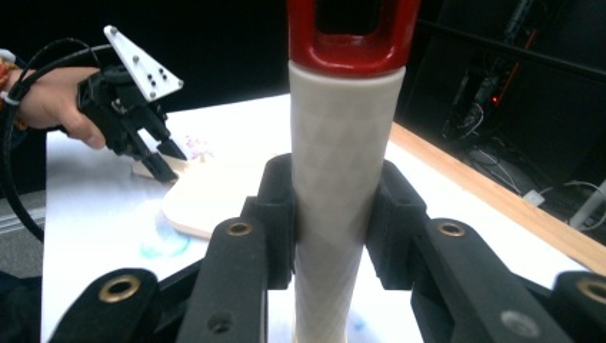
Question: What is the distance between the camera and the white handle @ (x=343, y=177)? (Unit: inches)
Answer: The white handle @ (x=343, y=177) appears at a camera distance of 3.0 inches.

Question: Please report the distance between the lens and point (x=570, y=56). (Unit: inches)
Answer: In camera coordinates, point (x=570, y=56) has a depth of 59.2 inches.

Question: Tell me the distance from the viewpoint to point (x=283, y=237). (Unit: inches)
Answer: The depth at point (x=283, y=237) is 3.1 inches.

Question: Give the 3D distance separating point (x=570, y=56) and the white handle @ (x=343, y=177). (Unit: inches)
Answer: The segment joining point (x=570, y=56) and the white handle @ (x=343, y=177) has a length of 79.1 inches.

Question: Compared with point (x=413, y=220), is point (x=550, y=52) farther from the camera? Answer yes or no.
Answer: yes

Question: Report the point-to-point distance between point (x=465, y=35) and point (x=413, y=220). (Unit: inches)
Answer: Measured point to point, point (x=465, y=35) and point (x=413, y=220) are 49.5 inches apart.

